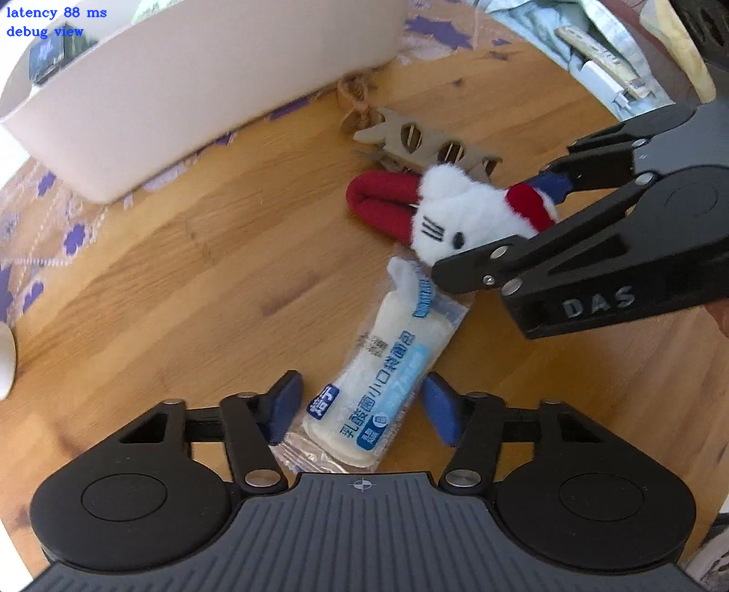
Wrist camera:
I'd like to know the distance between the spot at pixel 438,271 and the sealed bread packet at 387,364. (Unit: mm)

Around 43 millimetres

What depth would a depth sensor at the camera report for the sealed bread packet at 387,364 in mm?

Around 136 millimetres

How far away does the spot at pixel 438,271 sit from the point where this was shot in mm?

Around 130 millimetres

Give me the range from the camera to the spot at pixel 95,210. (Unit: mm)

Around 172 millimetres

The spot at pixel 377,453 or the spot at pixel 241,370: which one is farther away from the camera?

The spot at pixel 241,370

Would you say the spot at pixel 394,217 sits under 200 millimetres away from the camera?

Yes

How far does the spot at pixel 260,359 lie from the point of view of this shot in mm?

Around 157 millimetres

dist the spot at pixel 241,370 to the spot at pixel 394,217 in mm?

Around 105 millimetres

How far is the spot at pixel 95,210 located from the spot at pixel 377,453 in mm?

Around 241 millimetres

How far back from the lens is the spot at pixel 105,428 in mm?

Around 142 millimetres

